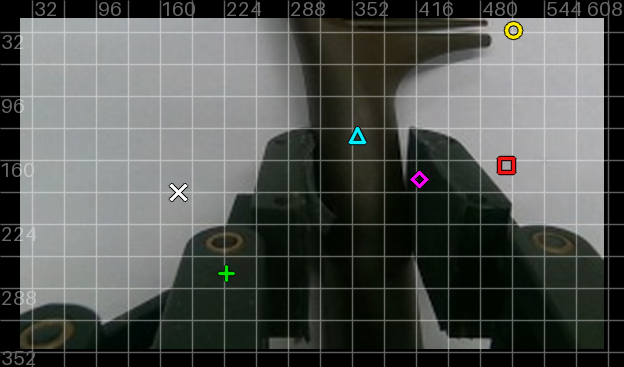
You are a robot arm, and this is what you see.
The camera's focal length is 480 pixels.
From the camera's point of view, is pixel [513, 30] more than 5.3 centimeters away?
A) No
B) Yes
B)
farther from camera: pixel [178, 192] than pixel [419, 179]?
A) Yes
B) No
A)
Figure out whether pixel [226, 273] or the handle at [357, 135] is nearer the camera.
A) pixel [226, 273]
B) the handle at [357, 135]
A)
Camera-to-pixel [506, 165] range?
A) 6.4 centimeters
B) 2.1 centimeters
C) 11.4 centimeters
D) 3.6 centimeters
C)
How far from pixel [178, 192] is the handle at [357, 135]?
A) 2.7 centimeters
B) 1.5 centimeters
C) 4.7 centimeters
C)
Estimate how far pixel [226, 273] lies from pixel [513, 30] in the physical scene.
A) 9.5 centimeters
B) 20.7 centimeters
A)
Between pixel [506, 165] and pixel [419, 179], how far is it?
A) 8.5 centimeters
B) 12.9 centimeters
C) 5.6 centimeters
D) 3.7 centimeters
D)
